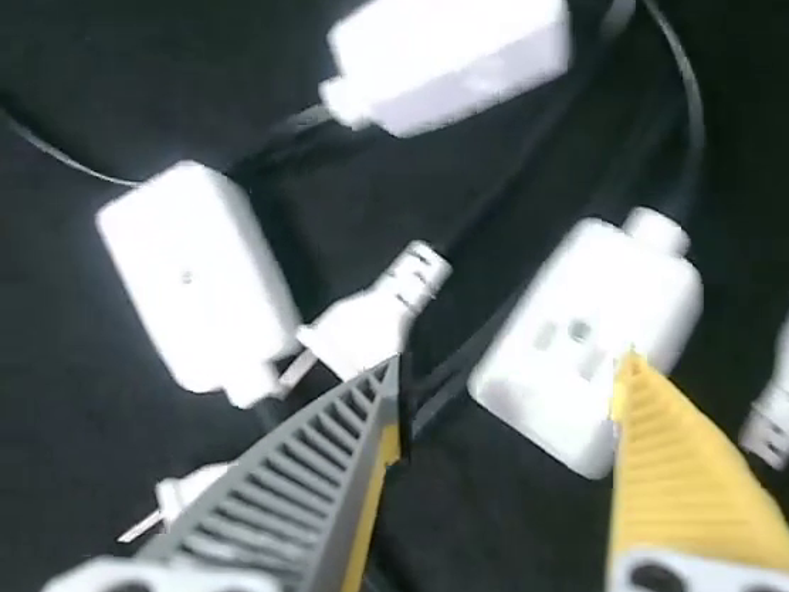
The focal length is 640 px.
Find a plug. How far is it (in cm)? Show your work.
Pixel: (616, 290)
Opposite edges: (529, 438), (672, 221)
Size in pixels = sqrt((672 - 529)^2 + (438 - 221)^2) = 260 px
Actual size ≈ 5.6 cm
Distance = focal length * actual size / size in pixels = 640 * 5.6 / 260 = 13.8 cm
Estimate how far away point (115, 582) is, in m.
0.07
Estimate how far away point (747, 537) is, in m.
0.08
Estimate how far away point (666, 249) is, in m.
0.14
